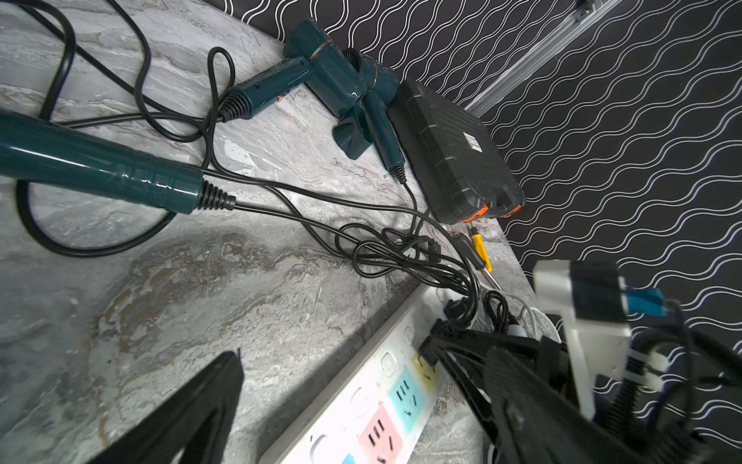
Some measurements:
Q1. If the white power strip were moved to exactly where the dark teal blow dryer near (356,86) is, would it look bigger in the photo?
A1. no

Q2. If the camera were focused on the white power strip, would switching to the dark teal blow dryer mean focusing farther away?
A2. yes

